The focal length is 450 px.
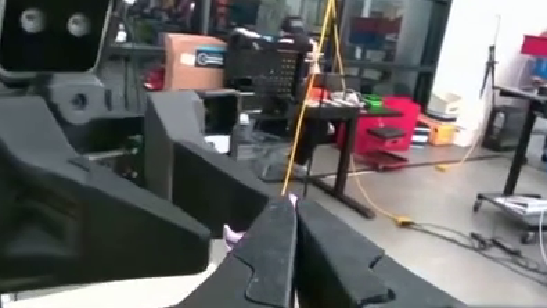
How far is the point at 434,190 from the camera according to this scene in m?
3.874

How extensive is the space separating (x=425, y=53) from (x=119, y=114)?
18.413ft

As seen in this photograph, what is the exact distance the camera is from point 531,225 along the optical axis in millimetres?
3224

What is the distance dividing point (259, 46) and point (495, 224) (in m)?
2.306

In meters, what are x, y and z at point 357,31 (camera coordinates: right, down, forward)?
(0.902, -1.317, 4.801)

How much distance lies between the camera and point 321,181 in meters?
3.651

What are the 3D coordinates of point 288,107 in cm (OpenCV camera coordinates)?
(8.2, -25.8, 248.3)

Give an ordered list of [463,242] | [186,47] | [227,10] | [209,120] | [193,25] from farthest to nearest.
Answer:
[227,10] > [193,25] > [463,242] > [186,47] > [209,120]

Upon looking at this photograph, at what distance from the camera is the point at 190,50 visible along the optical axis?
220.1 centimetres

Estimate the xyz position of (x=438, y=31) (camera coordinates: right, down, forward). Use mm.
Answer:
(1948, -1456, 5329)

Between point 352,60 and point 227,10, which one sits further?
point 352,60

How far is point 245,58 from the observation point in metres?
2.228

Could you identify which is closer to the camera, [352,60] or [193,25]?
[193,25]

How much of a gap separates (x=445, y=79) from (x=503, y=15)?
35.75 inches

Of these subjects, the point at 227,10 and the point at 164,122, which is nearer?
the point at 164,122

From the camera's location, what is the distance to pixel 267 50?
7.466ft

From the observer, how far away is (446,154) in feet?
16.210

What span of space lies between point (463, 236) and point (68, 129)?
3.292m

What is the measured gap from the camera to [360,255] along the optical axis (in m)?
0.074

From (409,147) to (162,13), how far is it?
288.9 centimetres

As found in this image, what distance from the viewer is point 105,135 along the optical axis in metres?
0.180

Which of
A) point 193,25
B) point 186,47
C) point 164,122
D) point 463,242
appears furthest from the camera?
point 193,25

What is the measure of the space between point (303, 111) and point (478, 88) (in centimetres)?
331.5
